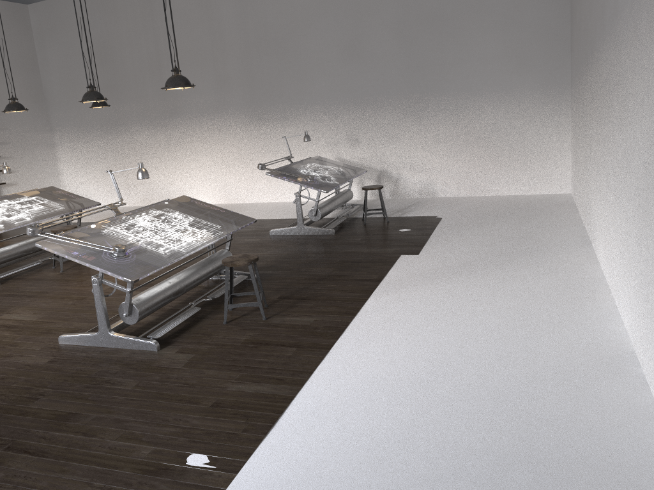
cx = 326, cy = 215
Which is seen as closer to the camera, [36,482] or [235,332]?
[36,482]

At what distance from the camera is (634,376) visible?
134 inches

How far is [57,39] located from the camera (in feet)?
38.5

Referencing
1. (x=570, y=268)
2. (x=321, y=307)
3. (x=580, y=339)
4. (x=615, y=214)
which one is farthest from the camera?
(x=570, y=268)

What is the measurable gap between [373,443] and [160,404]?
4.67ft

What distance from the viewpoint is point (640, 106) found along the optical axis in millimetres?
3353

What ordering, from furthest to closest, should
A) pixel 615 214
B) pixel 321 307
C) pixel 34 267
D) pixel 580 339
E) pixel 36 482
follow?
pixel 34 267
pixel 321 307
pixel 615 214
pixel 580 339
pixel 36 482

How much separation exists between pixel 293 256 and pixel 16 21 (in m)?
8.80

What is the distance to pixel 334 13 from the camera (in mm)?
9741

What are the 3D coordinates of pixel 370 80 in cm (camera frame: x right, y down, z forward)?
(75, -234, 978)

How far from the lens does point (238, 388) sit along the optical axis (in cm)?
368

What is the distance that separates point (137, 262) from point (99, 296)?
16.3 inches

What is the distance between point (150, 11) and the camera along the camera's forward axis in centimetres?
1088

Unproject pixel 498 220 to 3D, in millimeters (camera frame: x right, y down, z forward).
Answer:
(2335, 68, 7701)

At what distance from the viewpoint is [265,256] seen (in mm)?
6933

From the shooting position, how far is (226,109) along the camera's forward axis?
10801 millimetres

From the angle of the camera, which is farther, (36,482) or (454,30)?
(454,30)

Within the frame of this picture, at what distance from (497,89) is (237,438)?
757 cm

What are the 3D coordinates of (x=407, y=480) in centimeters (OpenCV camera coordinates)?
(38, 125, 265)

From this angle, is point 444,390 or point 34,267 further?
point 34,267

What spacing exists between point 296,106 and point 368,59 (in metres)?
1.57

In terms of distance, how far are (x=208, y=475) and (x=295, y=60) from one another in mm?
8373

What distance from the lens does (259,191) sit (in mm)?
10936
